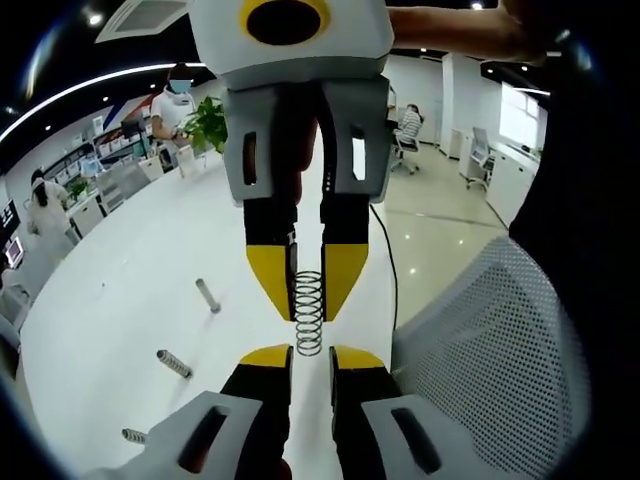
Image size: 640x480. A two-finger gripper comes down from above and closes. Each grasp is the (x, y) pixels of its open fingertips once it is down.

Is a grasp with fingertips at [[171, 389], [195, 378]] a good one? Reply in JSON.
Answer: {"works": false, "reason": "misses"}

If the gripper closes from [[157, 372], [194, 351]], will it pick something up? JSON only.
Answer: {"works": true}

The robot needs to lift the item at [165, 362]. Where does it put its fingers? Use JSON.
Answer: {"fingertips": [[172, 378], [179, 351]]}

